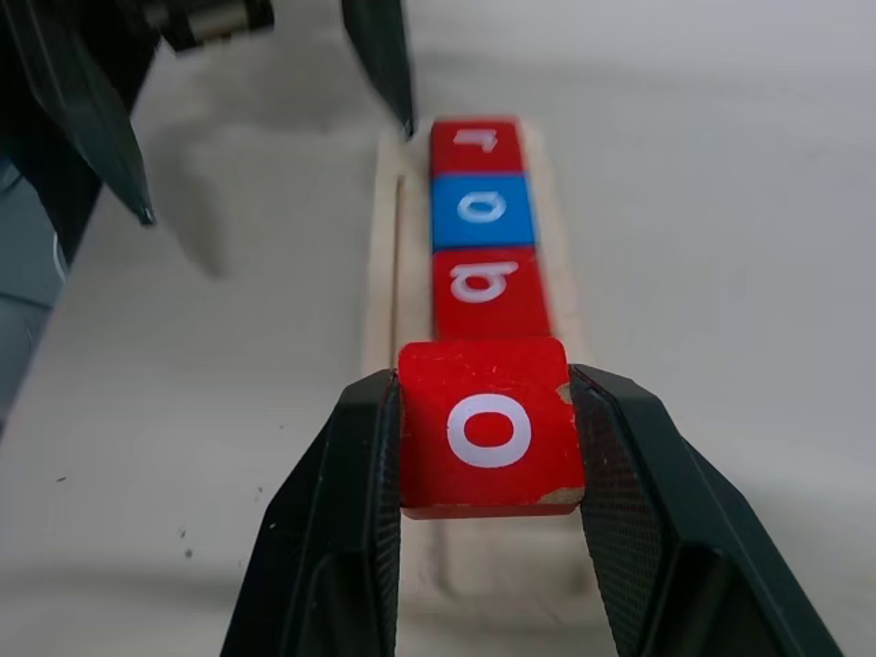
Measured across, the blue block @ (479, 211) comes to 3.1 centimetres.
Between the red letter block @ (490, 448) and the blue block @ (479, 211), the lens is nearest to the red letter block.
